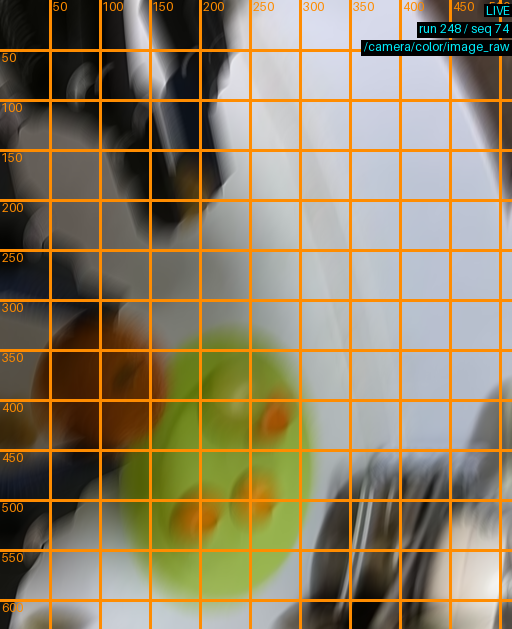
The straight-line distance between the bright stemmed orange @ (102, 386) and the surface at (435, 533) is 408mm.
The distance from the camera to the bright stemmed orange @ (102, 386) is 94mm.
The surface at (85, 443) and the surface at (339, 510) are 402mm apart.
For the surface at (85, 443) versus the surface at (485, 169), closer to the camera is the surface at (85, 443).
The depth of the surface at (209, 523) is 244mm.
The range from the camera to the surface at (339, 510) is 419mm.
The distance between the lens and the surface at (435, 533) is 352mm.
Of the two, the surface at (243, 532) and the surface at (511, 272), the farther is the surface at (511, 272).
